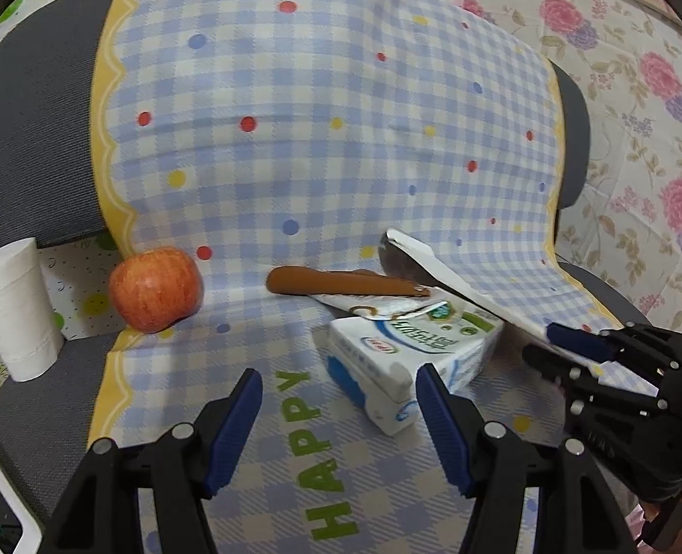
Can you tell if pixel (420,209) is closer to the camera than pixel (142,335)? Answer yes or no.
No
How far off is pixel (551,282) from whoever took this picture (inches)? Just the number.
13.7
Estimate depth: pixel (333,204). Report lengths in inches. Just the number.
10.5
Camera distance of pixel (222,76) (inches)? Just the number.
6.9
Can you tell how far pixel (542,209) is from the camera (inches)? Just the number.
14.9
